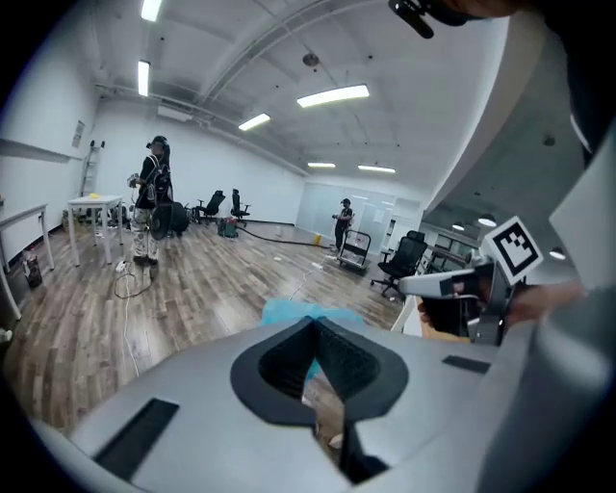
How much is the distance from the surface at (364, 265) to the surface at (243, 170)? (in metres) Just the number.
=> 4.942
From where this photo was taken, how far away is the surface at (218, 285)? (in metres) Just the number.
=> 1.433
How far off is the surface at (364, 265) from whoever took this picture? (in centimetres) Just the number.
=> 289.0
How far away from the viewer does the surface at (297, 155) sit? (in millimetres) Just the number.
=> 5636
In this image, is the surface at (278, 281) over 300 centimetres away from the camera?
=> no
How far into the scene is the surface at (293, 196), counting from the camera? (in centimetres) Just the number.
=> 666.6
